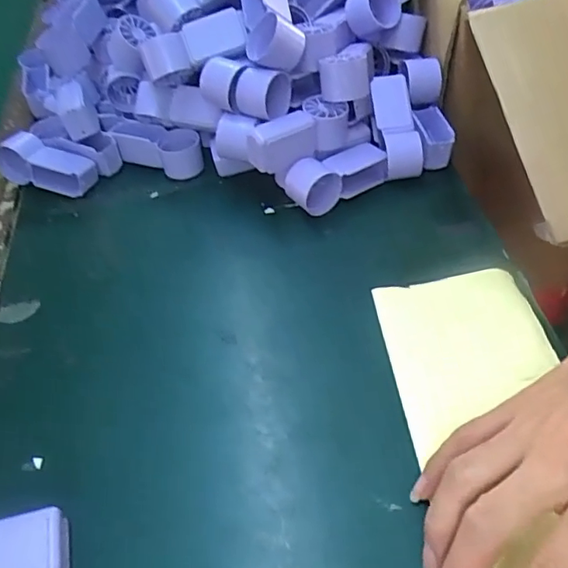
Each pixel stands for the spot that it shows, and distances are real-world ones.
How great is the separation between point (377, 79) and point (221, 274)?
0.22 meters

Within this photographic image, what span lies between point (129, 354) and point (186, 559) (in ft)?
0.47

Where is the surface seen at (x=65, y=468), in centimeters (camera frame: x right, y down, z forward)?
(-13.2, 11.2, 33.6)

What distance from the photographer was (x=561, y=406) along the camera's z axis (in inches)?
10.55

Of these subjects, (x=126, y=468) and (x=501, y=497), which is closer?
(x=501, y=497)

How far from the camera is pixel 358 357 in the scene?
1.210ft

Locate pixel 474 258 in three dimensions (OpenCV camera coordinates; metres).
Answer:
(0.143, -0.020, 0.416)

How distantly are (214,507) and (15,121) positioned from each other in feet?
1.63

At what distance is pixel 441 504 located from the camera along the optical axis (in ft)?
0.90

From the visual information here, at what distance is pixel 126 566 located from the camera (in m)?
0.30

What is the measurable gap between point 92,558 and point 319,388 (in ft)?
0.53

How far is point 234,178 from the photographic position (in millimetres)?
507

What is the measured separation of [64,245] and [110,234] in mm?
39

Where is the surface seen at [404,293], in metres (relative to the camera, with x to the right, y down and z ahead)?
(0.089, 0.007, 0.409)

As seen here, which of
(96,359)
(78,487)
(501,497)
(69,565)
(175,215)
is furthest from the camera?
(175,215)

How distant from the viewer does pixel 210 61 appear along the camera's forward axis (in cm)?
46.5

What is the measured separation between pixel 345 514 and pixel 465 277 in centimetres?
19.2

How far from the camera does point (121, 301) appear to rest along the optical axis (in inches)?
16.50

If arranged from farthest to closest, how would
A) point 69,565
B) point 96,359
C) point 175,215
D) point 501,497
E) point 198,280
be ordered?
point 175,215 > point 198,280 > point 96,359 > point 69,565 > point 501,497

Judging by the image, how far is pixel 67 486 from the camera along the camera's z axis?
1.075 feet

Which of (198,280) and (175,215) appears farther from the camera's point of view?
(175,215)

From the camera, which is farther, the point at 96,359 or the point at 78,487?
the point at 96,359

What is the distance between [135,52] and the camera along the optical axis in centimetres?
50.1
